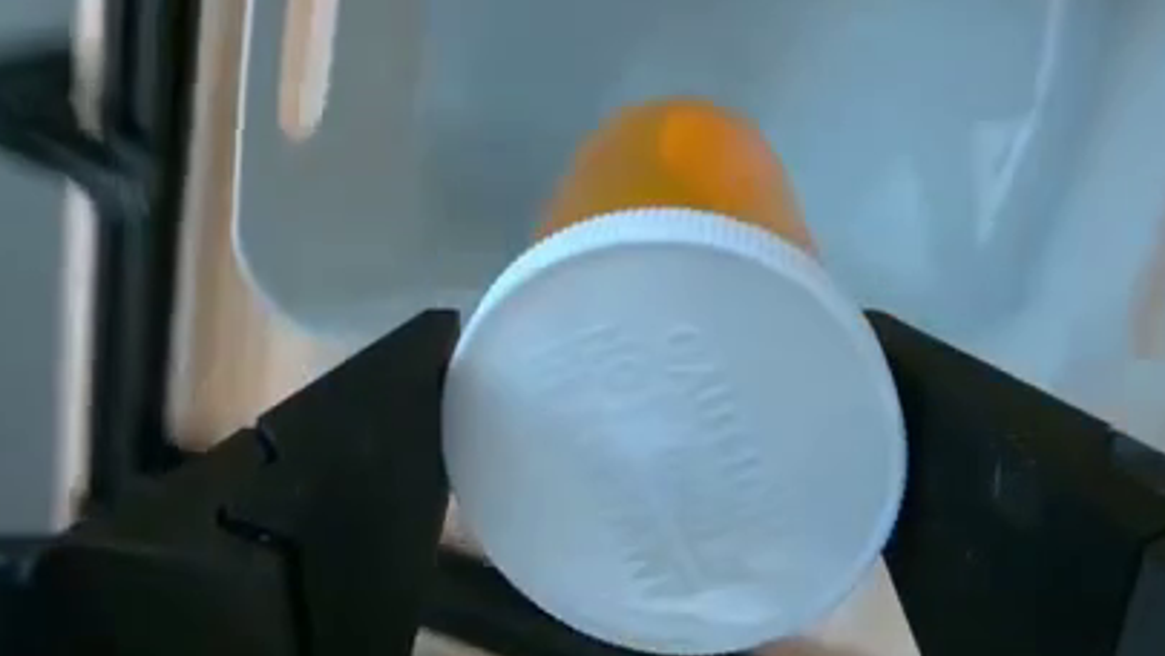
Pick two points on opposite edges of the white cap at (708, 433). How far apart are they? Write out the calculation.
Real size ~ 4.3 cm
Edge pixels: (444, 433), (901, 433)
Size in the image = 901 - 444 = 457 px
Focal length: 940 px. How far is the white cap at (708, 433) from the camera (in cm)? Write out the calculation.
Distance = focal length * real size / size in the image = 940 * 4.3 / 457 = 8.8 cm
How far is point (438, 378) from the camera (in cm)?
9.0
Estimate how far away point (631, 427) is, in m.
0.089
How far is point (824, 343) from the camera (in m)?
0.085
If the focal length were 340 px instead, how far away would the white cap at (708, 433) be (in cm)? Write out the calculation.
Distance = focal length * real size / size in the image = 340 * 4.3 / 457 = 3.2 cm
